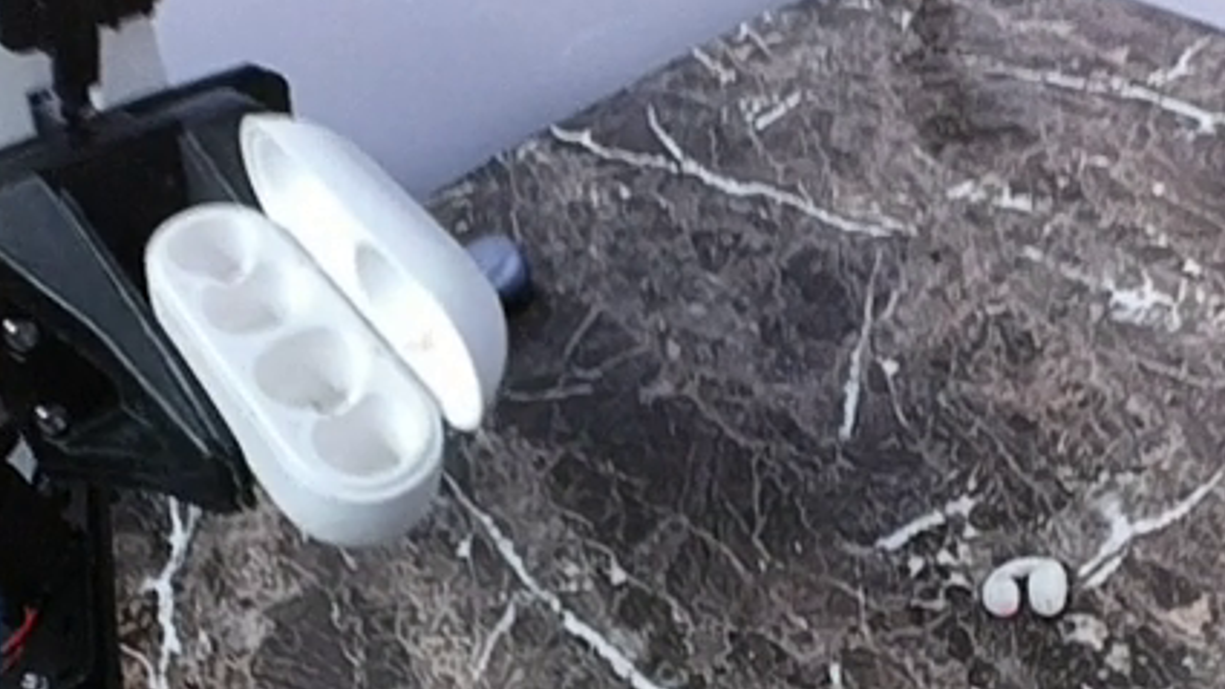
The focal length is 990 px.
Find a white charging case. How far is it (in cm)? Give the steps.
Pixel: (332, 321)
Edge pixels: (229, 424), (433, 220)
Apparent size = sqrt((433 - 229)**2 + (424 - 220)**2) = 288 px
Real size ~ 4.3 cm
Distance = focal length * real size / apparent size = 990 * 4.3 / 288 = 14.8 cm
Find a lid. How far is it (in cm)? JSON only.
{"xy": [358, 226], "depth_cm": 14.0}
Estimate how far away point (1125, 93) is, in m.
0.446
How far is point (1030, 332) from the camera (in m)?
0.365
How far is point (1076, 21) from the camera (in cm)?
51.0
